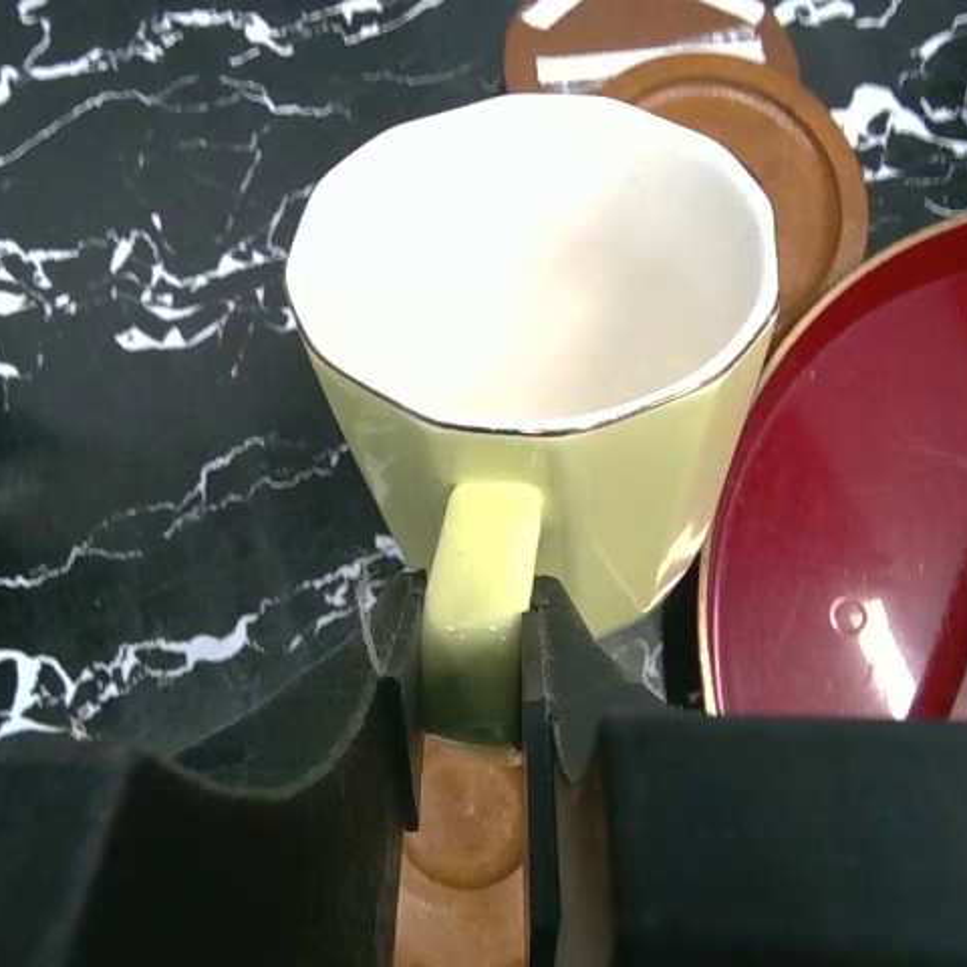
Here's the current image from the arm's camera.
The overall length of the yellow mug works out to 0.104 m.
For the yellow mug, the width is 0.069 m.
Of the red plate and the yellow mug, nearest the camera position is the yellow mug.
